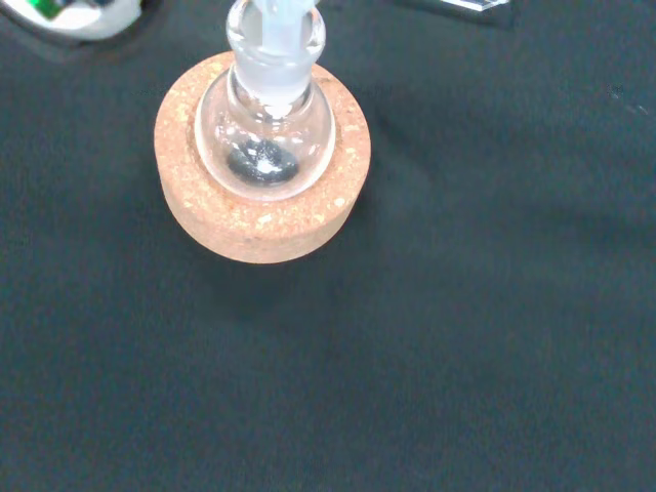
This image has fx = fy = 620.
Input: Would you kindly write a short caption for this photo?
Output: A glass flask resting on a cork ring, seen from above.
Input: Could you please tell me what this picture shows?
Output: A clear glass round-bottom flask sits in a cork ring on a dark surface, with parts of other objects visible along the top edge.
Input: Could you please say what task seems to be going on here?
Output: It looks like some laboratory glassware handling, though the exact step isn't clear from the photo.
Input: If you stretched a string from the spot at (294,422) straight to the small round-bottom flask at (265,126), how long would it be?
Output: approx. 0.104m
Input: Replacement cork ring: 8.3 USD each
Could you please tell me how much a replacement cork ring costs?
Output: A replacement cork ring costs 8.3 USD.
